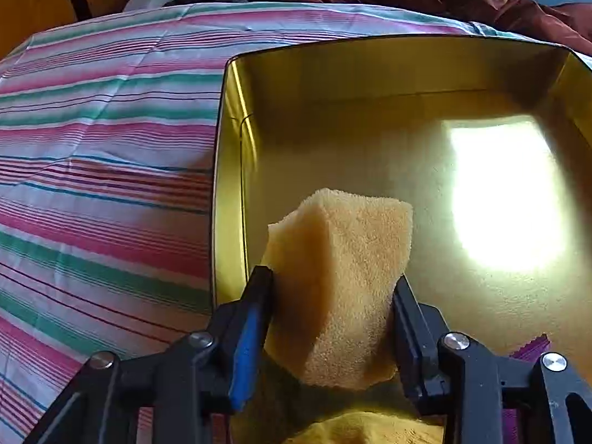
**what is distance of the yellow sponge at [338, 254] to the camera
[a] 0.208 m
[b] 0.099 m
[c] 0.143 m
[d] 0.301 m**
[b] 0.099 m

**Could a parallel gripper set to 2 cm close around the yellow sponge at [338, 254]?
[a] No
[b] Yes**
[a] No

